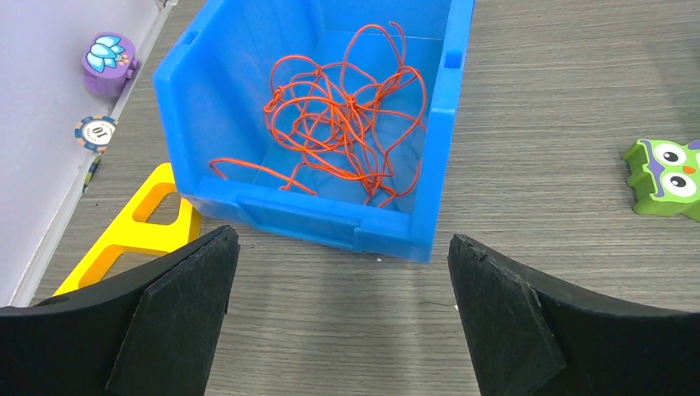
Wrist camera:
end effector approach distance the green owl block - 2.7 in
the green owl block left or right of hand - right
